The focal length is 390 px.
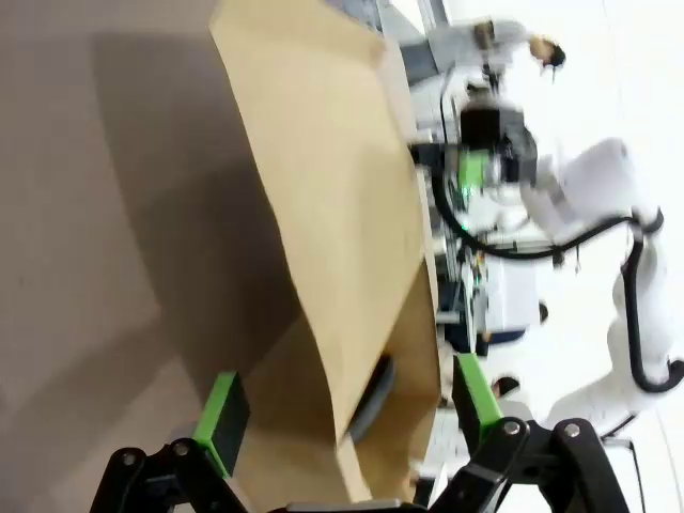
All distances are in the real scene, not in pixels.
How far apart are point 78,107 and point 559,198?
1.644 ft

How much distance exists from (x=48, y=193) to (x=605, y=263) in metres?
3.915

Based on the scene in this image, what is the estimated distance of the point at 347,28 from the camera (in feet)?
0.753

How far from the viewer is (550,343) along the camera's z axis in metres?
3.296

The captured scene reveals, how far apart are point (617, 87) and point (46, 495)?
429.9cm

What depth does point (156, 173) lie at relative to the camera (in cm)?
18.5

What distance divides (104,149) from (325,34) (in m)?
0.138

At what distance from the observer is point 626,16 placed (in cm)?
246.9

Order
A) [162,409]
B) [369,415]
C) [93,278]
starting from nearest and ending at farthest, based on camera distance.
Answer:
[93,278]
[162,409]
[369,415]

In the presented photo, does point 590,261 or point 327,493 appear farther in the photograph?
point 590,261

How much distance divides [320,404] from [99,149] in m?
0.167

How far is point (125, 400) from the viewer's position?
0.515ft

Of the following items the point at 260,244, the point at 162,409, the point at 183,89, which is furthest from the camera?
the point at 260,244

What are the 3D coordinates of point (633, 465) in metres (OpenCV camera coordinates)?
(2.323, 1.625, 2.139)

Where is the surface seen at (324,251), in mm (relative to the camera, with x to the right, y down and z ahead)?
(-8, -5, 168)

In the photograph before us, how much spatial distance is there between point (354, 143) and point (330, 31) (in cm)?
7.2

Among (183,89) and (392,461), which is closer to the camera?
(183,89)

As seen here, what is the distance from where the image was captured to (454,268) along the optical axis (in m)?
2.376

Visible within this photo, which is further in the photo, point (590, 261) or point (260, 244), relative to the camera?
point (590, 261)

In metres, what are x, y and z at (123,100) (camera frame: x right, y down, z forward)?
(-0.110, -0.081, 0.161)

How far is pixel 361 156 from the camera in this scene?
0.228m

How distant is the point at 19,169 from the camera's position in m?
0.112

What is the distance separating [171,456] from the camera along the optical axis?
0.094m
